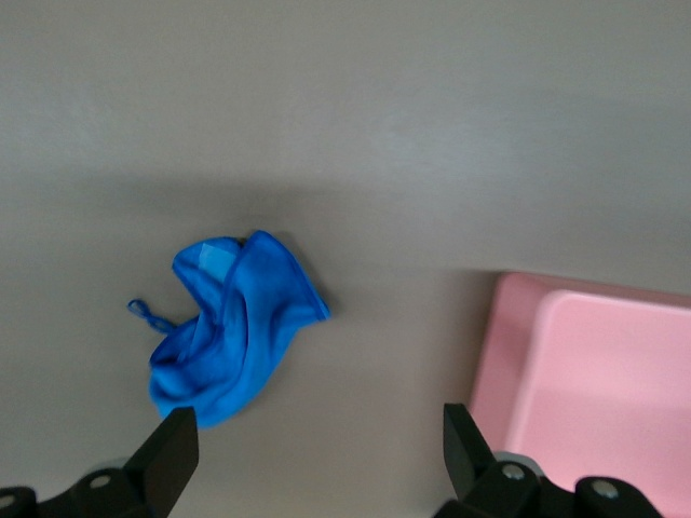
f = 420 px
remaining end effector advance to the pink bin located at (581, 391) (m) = 0.194
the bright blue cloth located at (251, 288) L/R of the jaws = left
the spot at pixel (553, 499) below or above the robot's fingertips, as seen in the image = below
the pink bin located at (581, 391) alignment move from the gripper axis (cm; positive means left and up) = [-22.0, -7.9]
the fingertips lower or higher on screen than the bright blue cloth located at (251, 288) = lower
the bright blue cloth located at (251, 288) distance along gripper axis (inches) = 6.4
